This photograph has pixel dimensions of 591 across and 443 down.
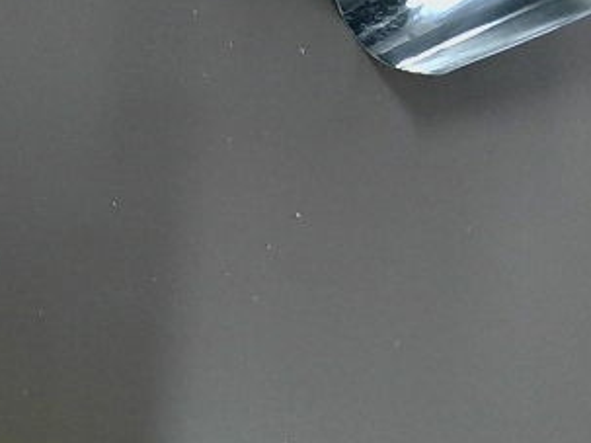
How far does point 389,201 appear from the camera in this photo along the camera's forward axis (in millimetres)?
350

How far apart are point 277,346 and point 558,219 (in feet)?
0.388

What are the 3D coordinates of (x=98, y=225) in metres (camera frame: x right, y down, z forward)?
(-0.076, 0.002, 0.346)

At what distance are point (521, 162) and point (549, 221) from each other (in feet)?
0.081

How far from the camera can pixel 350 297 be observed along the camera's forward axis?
0.350 metres

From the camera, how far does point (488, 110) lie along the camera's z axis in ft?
1.148

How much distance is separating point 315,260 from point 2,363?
0.417 ft

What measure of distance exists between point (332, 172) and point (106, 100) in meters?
0.092

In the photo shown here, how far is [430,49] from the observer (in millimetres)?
334

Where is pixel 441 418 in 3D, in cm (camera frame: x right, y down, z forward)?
(5.6, 7.5, 35.1)

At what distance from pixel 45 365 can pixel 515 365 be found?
0.181 m

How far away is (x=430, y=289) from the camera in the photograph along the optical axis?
350 millimetres

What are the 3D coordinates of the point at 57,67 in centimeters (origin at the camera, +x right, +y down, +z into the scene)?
(-9.2, -6.0, 34.5)

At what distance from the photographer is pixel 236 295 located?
34.8 cm

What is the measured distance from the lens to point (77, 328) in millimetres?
347

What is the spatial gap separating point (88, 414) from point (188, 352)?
0.045 meters

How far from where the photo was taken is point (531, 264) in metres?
0.351

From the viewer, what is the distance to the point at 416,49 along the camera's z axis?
336 millimetres
